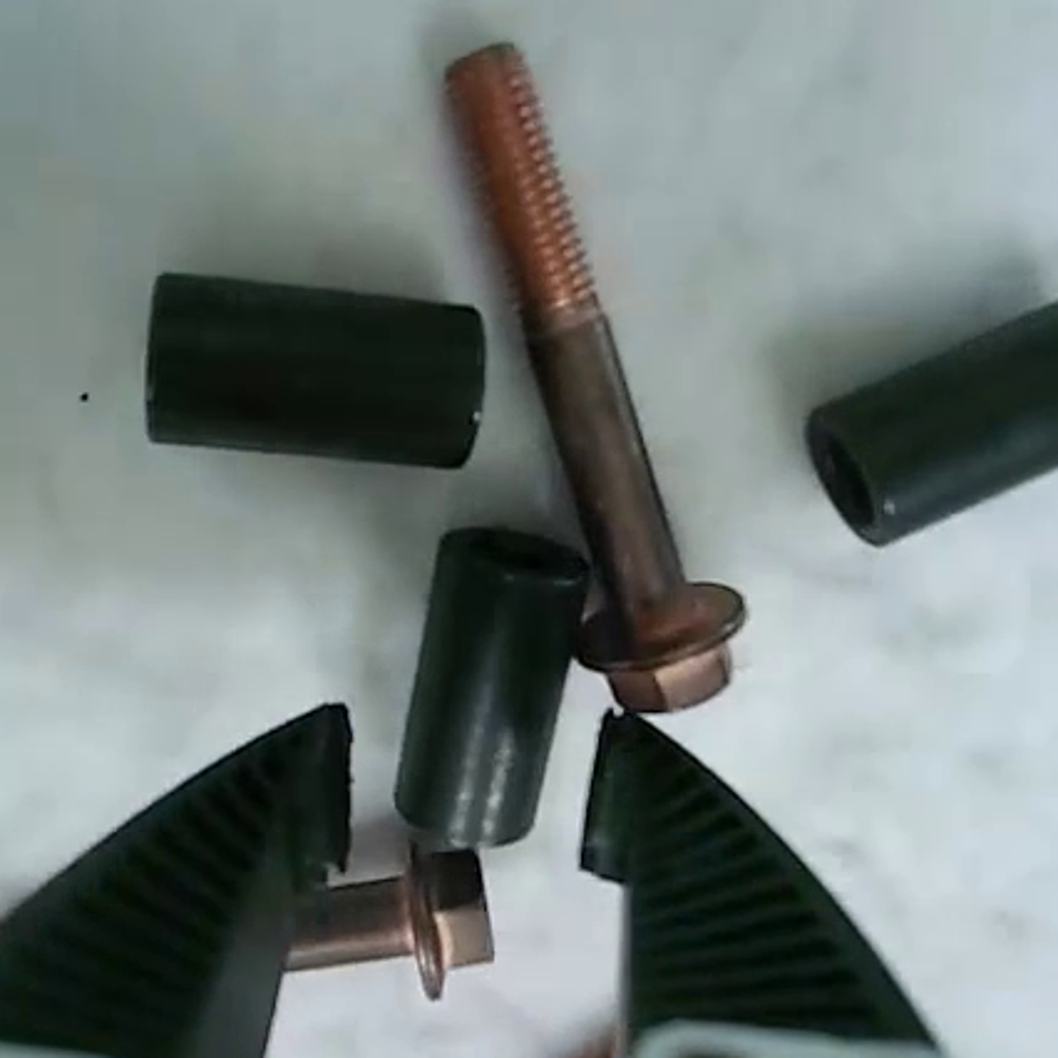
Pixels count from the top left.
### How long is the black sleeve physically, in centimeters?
4 cm

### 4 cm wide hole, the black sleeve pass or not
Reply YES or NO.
YES

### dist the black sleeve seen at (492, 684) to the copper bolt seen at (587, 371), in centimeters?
4 cm

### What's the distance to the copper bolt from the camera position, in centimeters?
12 cm

